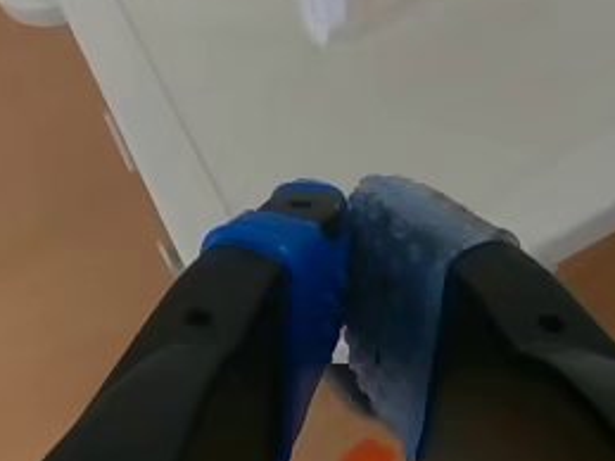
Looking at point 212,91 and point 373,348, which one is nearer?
point 373,348

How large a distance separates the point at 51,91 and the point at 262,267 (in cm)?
56.4

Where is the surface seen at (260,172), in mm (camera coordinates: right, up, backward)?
(-16, 20, -317)

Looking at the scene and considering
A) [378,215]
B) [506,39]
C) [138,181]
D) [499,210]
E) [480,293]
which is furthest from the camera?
[138,181]

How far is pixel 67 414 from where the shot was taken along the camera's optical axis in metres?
0.543

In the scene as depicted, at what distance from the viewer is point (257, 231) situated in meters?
0.110

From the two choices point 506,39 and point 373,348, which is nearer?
point 373,348

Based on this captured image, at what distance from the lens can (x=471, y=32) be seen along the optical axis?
1.060ft

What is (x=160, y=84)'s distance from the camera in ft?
1.109

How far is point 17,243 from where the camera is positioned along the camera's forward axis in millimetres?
592

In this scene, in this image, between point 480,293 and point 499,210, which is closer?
point 480,293

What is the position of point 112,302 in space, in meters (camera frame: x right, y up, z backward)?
(-0.118, -0.044, -0.563)

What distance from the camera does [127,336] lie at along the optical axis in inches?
21.79

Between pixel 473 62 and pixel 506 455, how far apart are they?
24.1 cm

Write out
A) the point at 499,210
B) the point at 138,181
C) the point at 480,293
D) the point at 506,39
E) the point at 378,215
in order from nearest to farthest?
the point at 480,293 < the point at 378,215 < the point at 499,210 < the point at 506,39 < the point at 138,181

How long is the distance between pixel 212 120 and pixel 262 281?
0.768ft

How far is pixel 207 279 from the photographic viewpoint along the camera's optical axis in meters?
0.101

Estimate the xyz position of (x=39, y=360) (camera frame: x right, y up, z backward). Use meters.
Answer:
(-0.162, -0.078, -0.559)

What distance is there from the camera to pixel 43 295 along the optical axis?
574 mm

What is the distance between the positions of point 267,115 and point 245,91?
0.53 inches

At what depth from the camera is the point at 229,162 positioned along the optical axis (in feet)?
1.050

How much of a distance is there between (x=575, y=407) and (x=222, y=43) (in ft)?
0.919

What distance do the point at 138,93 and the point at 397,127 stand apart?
96 millimetres
